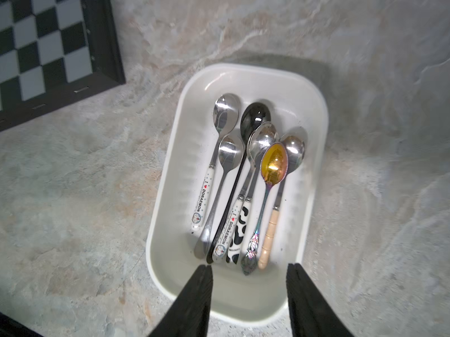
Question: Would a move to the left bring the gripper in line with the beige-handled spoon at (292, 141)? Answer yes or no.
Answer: No

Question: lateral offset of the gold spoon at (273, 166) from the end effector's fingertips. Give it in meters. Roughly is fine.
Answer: Right by 0.03 meters

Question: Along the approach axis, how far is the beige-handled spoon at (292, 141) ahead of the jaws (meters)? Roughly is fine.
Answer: 0.16 meters

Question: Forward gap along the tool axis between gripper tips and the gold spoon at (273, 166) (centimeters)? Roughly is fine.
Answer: 13 centimeters

